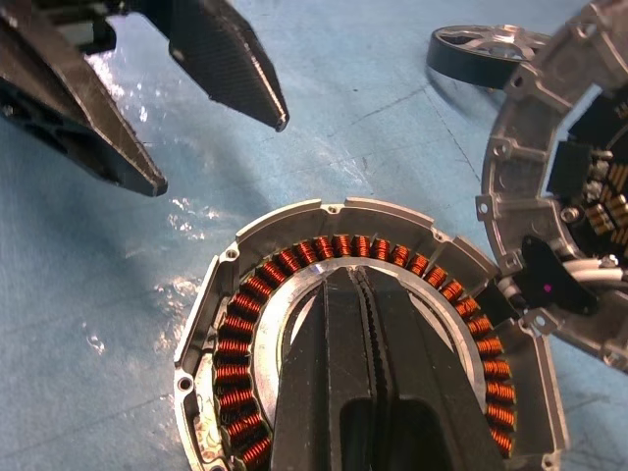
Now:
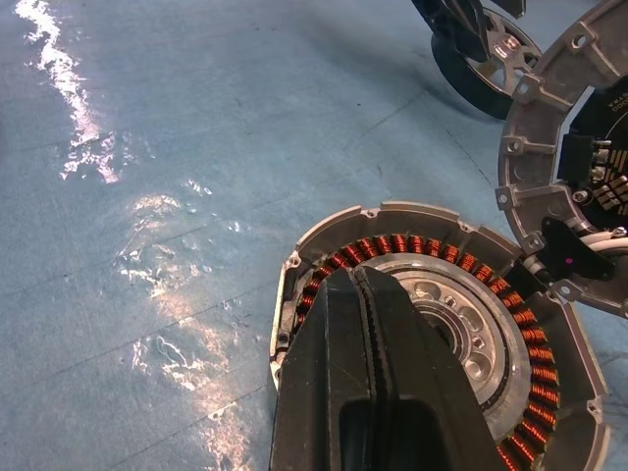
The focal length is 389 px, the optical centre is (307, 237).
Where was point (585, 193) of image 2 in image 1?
[575, 212]
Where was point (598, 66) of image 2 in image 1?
[606, 61]
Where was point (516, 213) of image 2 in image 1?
[497, 226]
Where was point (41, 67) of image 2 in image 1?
hidden
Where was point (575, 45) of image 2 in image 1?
[583, 34]
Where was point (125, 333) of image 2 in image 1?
[45, 309]
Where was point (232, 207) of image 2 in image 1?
[193, 185]
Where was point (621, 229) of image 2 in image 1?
[612, 258]
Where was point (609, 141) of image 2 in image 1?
[610, 153]
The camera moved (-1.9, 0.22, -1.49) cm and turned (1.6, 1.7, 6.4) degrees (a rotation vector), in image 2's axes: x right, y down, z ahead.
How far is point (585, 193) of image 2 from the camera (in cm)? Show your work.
Match in image 1: (575, 212)
Lens distortion: small
Corrected for the turn = (575, 212) rotated by (-1.6, -1.7, -6.4) degrees = (554, 195)
Disparity in x = 554 - 585 = -31 px
Pixels from centre = 554 - 307 = 247 px
Depth = (focal length · move right - pixels from centre · move ahead) / disparity = (389 · (-1.9) - 247 · (-1.49)) / (-31) = (-739.1 - (-368.03)) / (-31) = -371.07 / (-31) = 12.0 cm
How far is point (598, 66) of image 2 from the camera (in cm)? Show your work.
Match in image 1: (606, 61)
Lens distortion: small
Corrected for the turn = (606, 61) rotated by (-1.6, -1.7, -6.4) degrees = (564, 47)
Disparity in x = 564 - 598 = -34 px
Pixels from centre = 564 - 307 = 257 px
Depth = (focal length · move right - pixels from centre · move ahead) / disparity = (389 · (-1.9) - 257 · (-1.49)) / (-34) = (-739.1 - (-382.93)) / (-34) = -356.17 / (-34) = 10.5 cm
